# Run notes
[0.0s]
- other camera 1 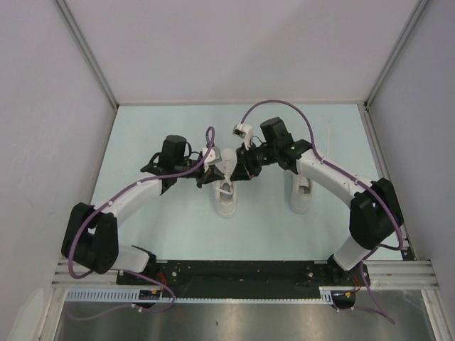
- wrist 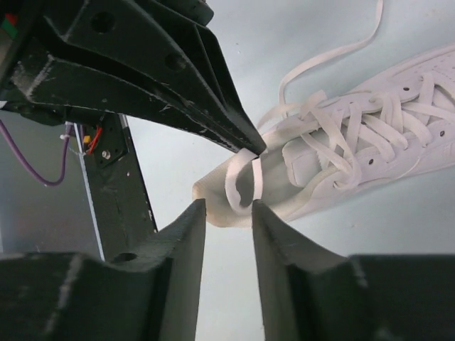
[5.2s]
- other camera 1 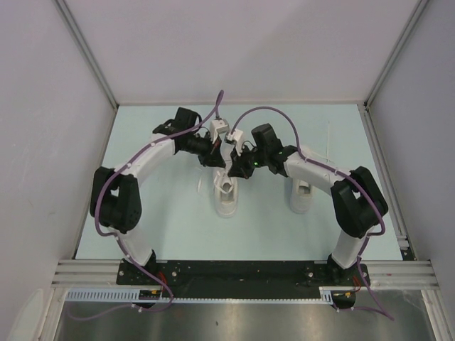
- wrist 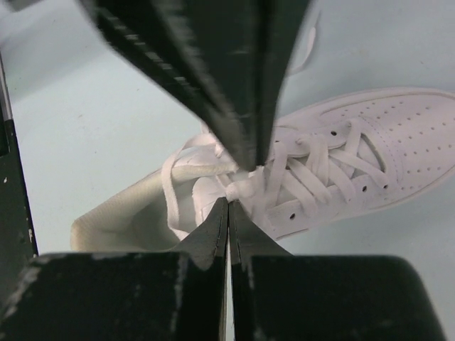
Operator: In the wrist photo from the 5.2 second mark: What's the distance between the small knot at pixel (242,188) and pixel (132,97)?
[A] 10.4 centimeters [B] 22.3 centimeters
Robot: B
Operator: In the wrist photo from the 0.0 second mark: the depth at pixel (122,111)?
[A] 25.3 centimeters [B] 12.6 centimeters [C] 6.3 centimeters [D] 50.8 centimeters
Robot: B
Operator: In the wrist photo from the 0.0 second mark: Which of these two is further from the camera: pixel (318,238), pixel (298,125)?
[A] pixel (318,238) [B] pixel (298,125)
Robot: A
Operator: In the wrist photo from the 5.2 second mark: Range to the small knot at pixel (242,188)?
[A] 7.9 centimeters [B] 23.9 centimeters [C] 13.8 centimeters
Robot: C
